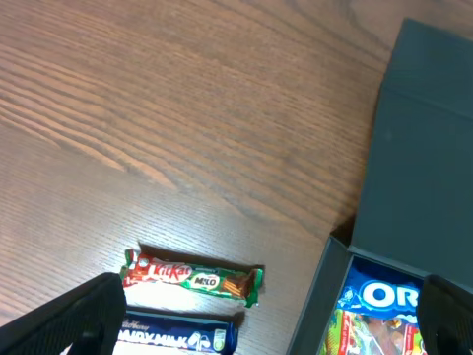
the Dairy Milk located at (x=172, y=336) z distance from camera (cm) ... 30.9
L/R of the KitKat located at (x=193, y=277) w.r.t. gripper ... left
lateral correction for the Dairy Milk located at (x=172, y=336) ... left
vertical aim offset for the Dairy Milk located at (x=172, y=336), gripper frame (cm) ... down: 20.3
